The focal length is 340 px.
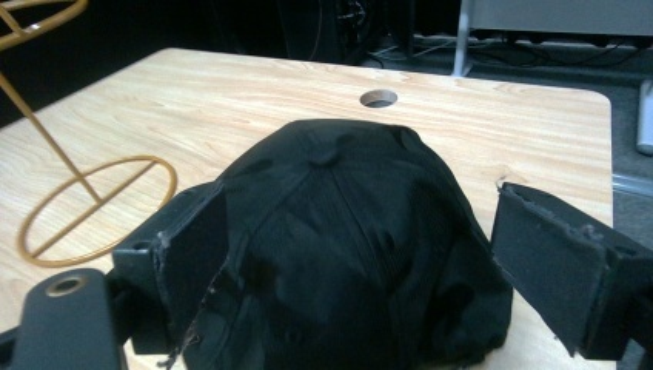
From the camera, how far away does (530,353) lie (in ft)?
0.639

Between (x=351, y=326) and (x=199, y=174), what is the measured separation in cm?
28.6

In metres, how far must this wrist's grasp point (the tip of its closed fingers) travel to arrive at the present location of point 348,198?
0.043

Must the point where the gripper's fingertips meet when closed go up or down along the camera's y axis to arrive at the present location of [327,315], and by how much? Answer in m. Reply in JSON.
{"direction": "down", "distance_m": 0.048}

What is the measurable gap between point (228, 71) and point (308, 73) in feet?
0.509

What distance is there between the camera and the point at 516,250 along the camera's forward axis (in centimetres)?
8.5

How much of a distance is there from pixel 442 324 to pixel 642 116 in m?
1.470

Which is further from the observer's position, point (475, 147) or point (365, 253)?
point (475, 147)

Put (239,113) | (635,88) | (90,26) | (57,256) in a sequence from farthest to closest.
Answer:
(635,88)
(90,26)
(239,113)
(57,256)

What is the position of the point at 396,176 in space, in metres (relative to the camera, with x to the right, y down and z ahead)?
(0.034, -0.004, 0.160)

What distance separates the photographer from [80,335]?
47 millimetres

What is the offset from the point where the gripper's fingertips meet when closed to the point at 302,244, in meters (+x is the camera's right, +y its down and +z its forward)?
(-0.019, 0.020, 0.036)

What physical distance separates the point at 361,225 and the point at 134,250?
3.97 inches

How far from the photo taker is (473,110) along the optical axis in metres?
0.390

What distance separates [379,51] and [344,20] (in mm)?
423

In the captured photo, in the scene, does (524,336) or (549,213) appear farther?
(524,336)

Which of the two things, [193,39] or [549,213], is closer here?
[549,213]

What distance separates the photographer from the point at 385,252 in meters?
0.146

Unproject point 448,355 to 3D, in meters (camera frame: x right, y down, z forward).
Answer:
(0.063, 0.088, 0.171)

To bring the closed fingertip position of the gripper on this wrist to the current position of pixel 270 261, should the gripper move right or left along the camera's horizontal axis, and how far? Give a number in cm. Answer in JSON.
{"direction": "left", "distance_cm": 3.3}

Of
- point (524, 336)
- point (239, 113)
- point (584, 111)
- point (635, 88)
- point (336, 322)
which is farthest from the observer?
point (635, 88)

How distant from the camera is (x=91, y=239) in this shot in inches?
12.57

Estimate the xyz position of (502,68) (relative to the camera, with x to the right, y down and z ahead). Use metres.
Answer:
(0.872, -0.572, 1.641)

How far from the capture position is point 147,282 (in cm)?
6.3

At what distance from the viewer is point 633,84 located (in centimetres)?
137.5

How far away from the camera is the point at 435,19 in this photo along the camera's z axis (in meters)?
1.907

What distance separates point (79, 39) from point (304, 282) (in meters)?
1.418
